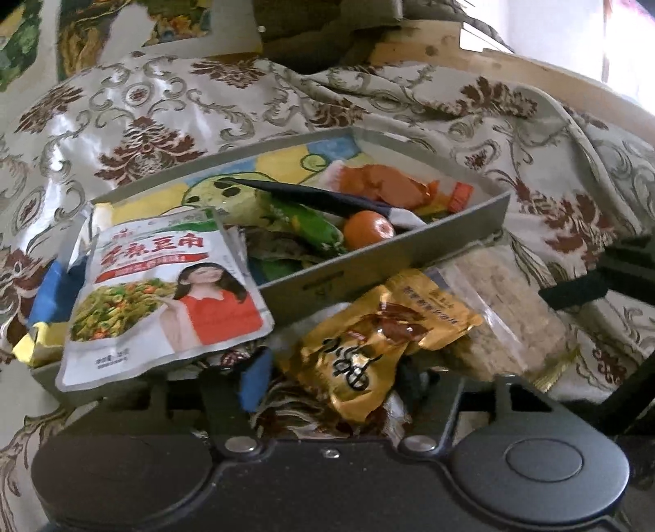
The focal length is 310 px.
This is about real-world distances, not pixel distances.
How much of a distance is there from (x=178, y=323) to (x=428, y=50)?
66.3 centimetres

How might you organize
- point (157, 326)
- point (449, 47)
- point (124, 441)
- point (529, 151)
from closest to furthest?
1. point (124, 441)
2. point (157, 326)
3. point (529, 151)
4. point (449, 47)

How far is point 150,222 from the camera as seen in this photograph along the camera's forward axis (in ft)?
0.623

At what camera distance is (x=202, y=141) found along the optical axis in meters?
0.397

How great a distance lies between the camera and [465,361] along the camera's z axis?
143 millimetres

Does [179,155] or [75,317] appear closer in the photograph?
[75,317]

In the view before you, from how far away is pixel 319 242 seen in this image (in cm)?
17.9

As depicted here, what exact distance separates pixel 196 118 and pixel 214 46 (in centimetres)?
63.1

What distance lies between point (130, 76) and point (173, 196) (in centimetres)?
38.0

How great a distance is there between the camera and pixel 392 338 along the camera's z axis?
0.137 meters

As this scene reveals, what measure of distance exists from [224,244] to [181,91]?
0.453 metres

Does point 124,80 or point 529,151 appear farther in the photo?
point 124,80

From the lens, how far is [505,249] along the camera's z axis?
0.209 meters

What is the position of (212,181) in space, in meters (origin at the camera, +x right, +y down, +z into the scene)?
(-0.129, -0.109, 0.303)

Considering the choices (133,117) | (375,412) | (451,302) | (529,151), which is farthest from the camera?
(133,117)

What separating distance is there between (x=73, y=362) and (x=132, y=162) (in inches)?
14.01

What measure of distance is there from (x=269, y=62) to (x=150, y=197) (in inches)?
23.14

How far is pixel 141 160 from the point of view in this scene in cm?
34.0

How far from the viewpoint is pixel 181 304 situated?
116 millimetres

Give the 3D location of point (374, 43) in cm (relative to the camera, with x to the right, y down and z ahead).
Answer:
(10.0, -55.4, 54.7)

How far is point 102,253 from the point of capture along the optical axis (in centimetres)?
15.2

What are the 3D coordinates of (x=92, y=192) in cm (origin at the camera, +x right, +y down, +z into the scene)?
(-30.1, -11.3, 28.7)

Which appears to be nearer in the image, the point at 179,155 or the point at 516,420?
the point at 516,420
